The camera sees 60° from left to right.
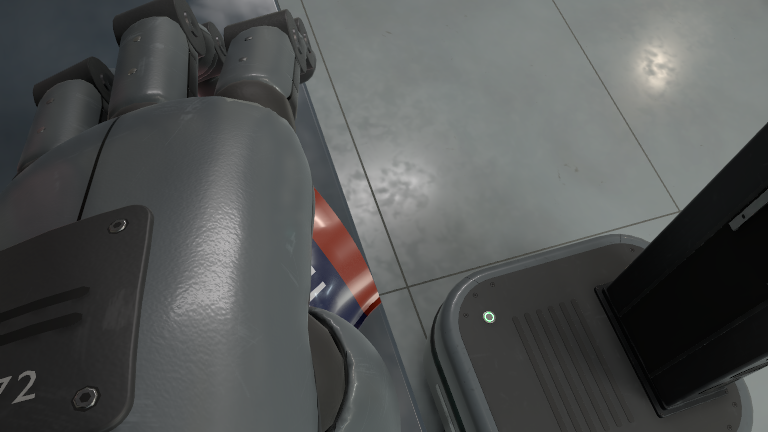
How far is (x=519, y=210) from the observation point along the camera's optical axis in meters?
1.51

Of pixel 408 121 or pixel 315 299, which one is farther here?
pixel 408 121

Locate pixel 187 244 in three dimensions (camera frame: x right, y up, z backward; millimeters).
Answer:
(-29, -4, -98)

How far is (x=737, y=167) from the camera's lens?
0.78 m

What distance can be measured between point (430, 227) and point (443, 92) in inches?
15.03

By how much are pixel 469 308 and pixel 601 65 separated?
3.066 ft

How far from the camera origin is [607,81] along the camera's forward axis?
172.0cm

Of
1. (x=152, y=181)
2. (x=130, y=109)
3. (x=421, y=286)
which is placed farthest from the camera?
(x=421, y=286)

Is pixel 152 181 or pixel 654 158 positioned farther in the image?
pixel 654 158

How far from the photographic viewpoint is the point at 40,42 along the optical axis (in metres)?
0.36

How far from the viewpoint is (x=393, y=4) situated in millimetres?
1786

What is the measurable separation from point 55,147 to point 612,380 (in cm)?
107.3

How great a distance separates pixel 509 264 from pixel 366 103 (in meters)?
0.63

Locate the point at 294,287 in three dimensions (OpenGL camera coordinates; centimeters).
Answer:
(-1.4, -1.1, -10.3)

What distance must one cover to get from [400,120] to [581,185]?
0.45 meters

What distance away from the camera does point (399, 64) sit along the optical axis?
1.69m

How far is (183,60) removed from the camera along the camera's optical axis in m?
0.16

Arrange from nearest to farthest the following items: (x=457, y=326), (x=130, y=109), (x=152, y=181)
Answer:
(x=152, y=181) < (x=130, y=109) < (x=457, y=326)

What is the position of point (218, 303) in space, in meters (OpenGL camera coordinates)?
(-0.022, -0.012, -0.091)

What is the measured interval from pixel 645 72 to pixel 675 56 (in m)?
0.11

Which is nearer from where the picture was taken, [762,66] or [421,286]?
[421,286]

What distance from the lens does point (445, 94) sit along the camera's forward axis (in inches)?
65.08

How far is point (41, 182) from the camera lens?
0.12m
